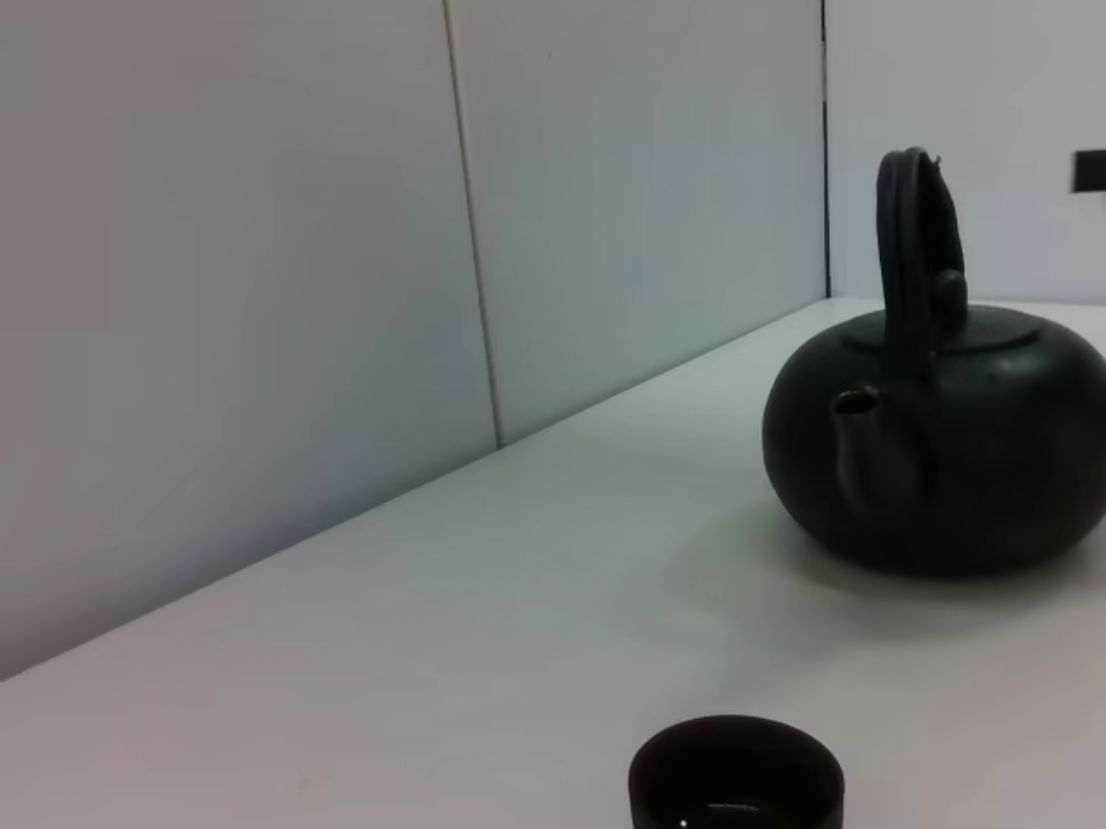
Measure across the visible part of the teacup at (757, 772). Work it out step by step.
Actual span ≈ 5.1 cm
Endpoints: (629, 772), (840, 772)
Span in the image = 840 - 629 = 211 px
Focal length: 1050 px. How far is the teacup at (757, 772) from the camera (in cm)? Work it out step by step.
Depth = focal length * actual span / span in the image = 1050 * 5.1 / 211 = 25.4 cm
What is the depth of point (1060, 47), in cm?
71.2
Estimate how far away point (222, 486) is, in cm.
47.2
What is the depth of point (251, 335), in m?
0.471
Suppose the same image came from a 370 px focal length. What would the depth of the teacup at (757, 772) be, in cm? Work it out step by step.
Depth = focal length * actual span / span in the image = 370 * 5.1 / 211 = 8.9 cm
